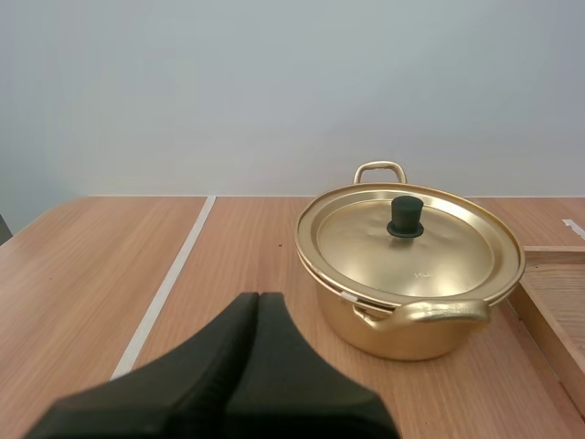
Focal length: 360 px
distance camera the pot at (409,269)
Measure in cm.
24.2 cm
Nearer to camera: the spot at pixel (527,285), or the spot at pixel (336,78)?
the spot at pixel (527,285)
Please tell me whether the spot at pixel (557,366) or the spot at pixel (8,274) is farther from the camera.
the spot at pixel (8,274)
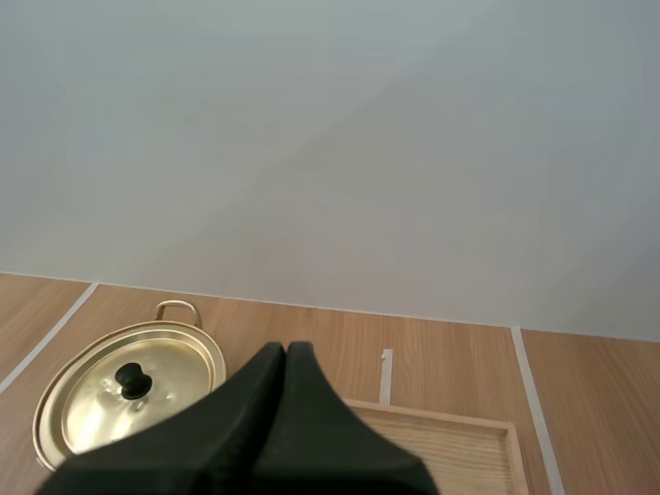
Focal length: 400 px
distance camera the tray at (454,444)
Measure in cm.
39.8 cm
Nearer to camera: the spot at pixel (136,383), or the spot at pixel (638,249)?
the spot at pixel (136,383)
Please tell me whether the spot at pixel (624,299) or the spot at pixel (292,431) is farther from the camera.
the spot at pixel (624,299)
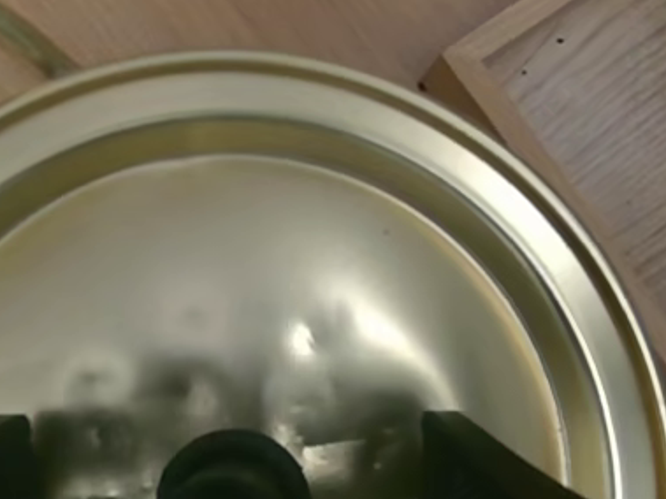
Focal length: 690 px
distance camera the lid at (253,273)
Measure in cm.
13.3 cm
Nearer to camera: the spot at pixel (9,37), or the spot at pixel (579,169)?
the spot at pixel (9,37)
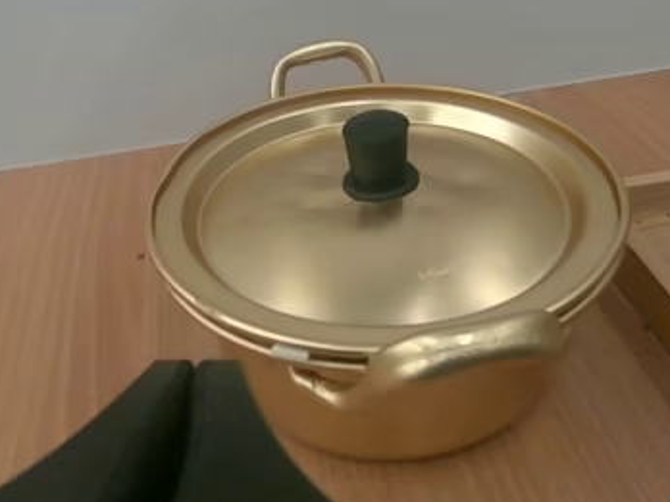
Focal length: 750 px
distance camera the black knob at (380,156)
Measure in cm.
25.8 cm
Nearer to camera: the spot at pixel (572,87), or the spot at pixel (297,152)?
the spot at pixel (297,152)
